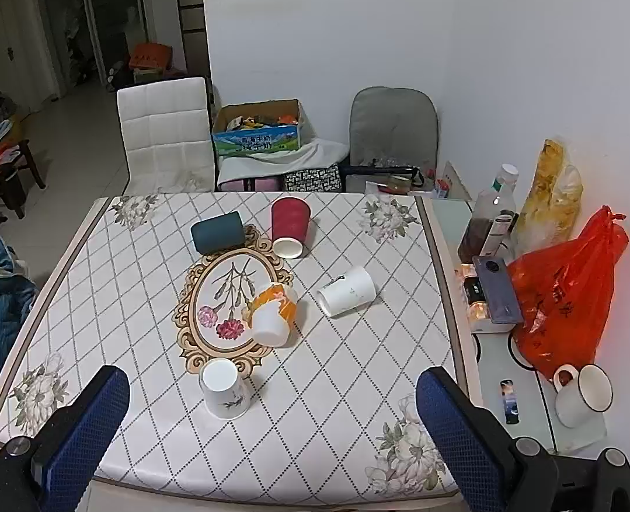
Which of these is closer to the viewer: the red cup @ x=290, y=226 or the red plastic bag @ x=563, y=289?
red plastic bag

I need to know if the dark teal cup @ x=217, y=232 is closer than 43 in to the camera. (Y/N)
Y

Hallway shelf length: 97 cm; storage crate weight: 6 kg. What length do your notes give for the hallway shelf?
97 cm

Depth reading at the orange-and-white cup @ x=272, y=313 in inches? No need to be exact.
22

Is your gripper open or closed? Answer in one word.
Open

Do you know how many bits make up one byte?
Eight bits

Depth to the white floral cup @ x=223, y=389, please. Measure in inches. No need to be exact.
17

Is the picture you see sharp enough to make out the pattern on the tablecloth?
Yes, the image is clear enough to make out the tablecloth's pattern.

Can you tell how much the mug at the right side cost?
No, I can't tell its price from a photo.

